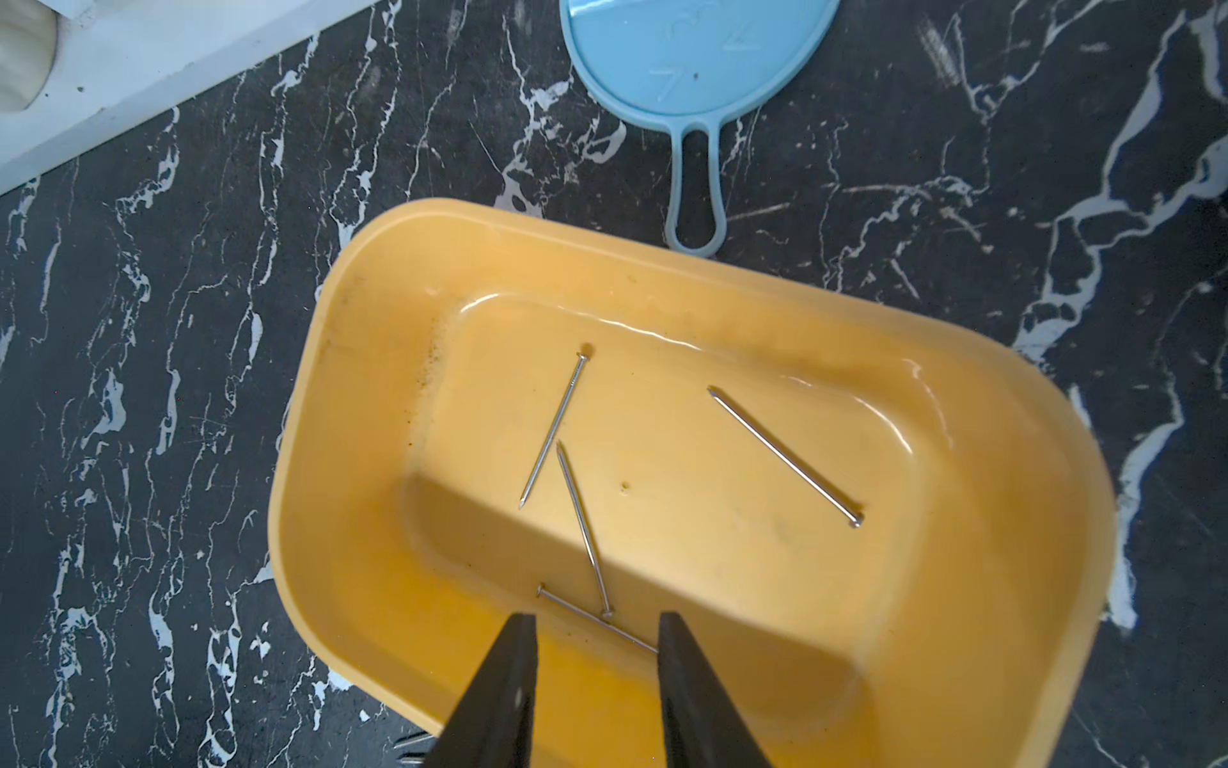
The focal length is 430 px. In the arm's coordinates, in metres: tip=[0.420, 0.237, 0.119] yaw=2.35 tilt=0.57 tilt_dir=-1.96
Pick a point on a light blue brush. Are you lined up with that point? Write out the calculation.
Light blue brush: pixel (698, 59)
Spot straight below the gripper: (654, 522)
Gap right in the picture: about 0.021 m
Gap up in the picture: about 0.194 m
Picture right, in the arm's axes = (cos(yaw), sin(yaw)) = (cos(2.35), sin(2.35)) = (-0.703, 0.711)
Picture up, in the arm's axes = (-sin(yaw), cos(yaw)) = (-0.711, -0.703)
Move = gap right * picture right + gap up * picture up = 0.021 * (-0.703, 0.711) + 0.194 * (-0.711, -0.703) = (-0.153, -0.121) m
Goal = tip + move = (0.420, 0.237) + (-0.153, -0.121) = (0.267, 0.116) m
Distance to move = sqrt((-0.153)^2 + (-0.121)^2) = 0.195 m
Lined up (within 0.02 m)? 0.195 >= 0.02, so no
